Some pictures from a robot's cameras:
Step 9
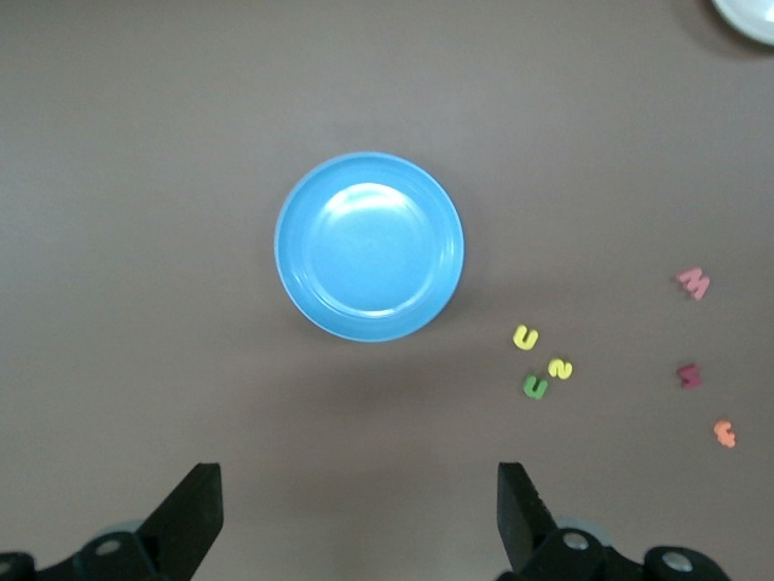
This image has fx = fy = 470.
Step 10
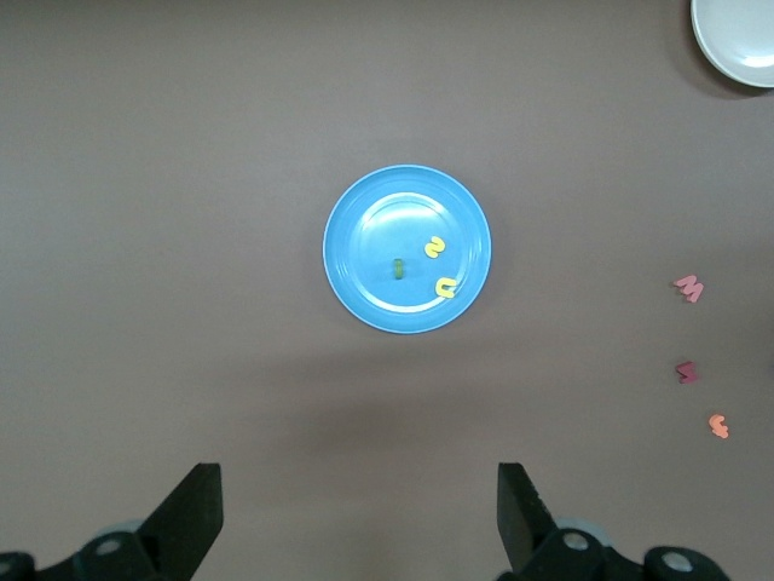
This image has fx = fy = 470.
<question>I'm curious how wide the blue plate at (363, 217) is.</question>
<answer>20.0 centimetres</answer>
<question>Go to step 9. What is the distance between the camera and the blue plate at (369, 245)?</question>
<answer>51.1 centimetres</answer>
